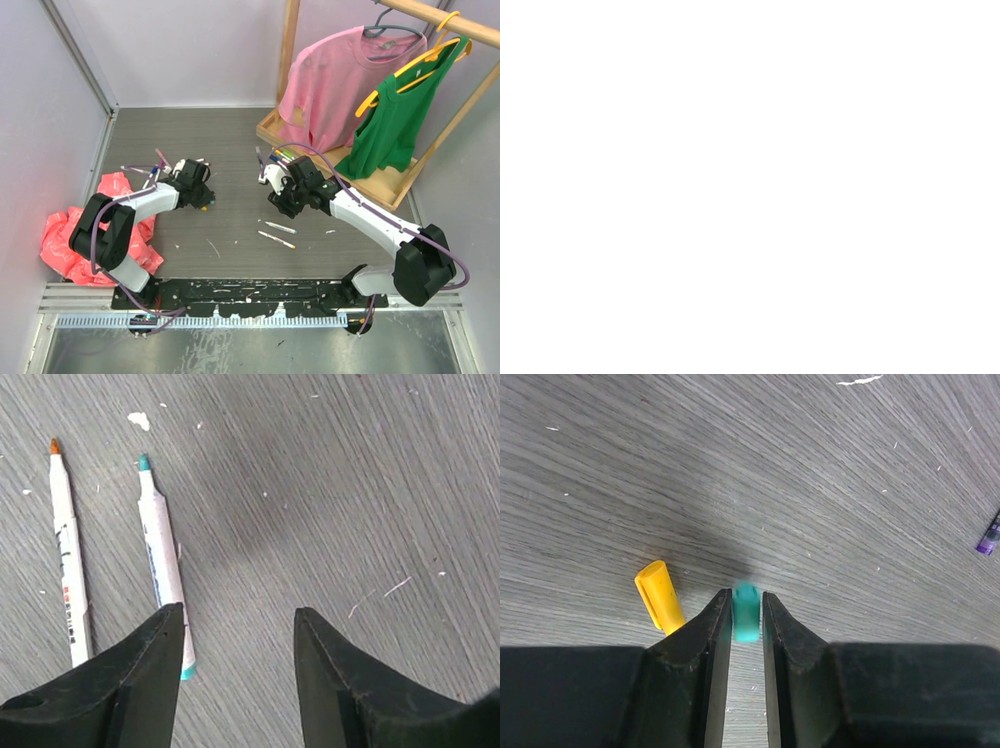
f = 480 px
(1) If the end effector travels 8.1 centimeters straight along where it's pointed, does it stop short of the orange-tipped pen seen at (68, 566)?
Solution: no
(2) How far forward, along the gripper's axis, is the teal-tipped pen seen at (160, 553) from the tips of the jaws? Report lengths in centimetres. Number only.
Solution: 6.6
(3) aligned with the teal-tipped pen seen at (160, 553) within 2.9 centimeters?
Solution: no
